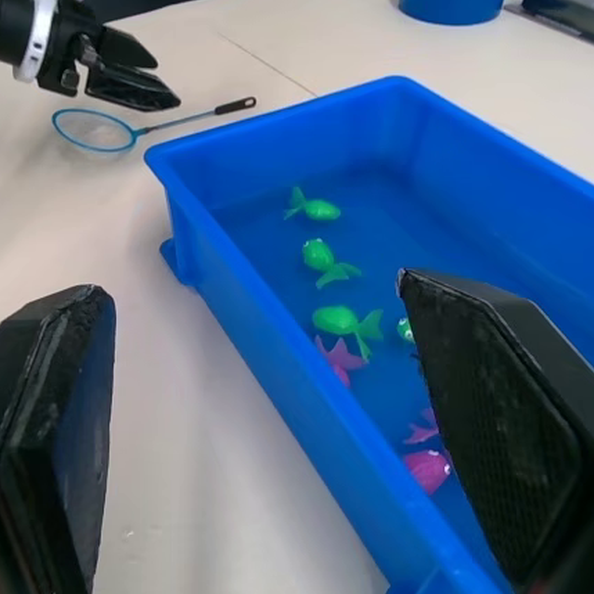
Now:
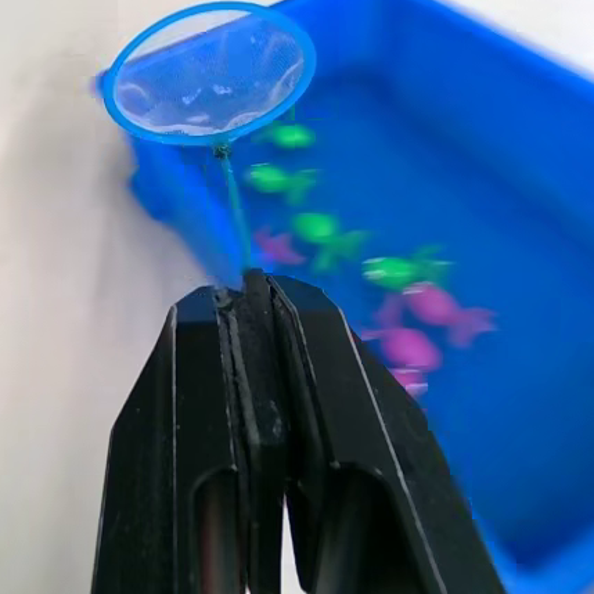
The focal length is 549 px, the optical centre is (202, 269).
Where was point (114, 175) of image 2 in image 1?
[147, 242]
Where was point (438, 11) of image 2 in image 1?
[457, 118]
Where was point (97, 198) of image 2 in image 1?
[129, 261]
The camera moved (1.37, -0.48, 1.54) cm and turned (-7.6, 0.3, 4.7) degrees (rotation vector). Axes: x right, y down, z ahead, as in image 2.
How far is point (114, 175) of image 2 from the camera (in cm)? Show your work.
In image 1: (147, 242)
Lens distortion: small
Without the rotation = (147, 242) rotated by (7.6, -0.3, -4.7) degrees = (138, 173)
Shift in x = 138 − 114 = 24 px
Pixels from centre = 138 − 202 = -64 px
Depth = (focal length × move right − pixels from centre × move ahead) / shift = (549 × 1.37 − (-64) × 1.54) / 24 = (752.13 − (-98.56)) / 24 = 850.69 / 24 = 35.4 cm
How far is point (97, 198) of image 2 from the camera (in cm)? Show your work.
In image 1: (129, 261)
Lens distortion: small
Without the rotation = (129, 261) rotated by (7.6, -0.3, -4.7) degrees = (122, 194)
Shift in x = 122 − 97 = 25 px
Pixels from centre = 122 − 202 = -80 px
Depth = (focal length × move right − pixels from centre × move ahead) / shift = (549 × 1.37 − (-80) × 1.54) / 25 = (752.13 − (-123.2)) / 25 = 875.33 / 25 = 35.0 cm
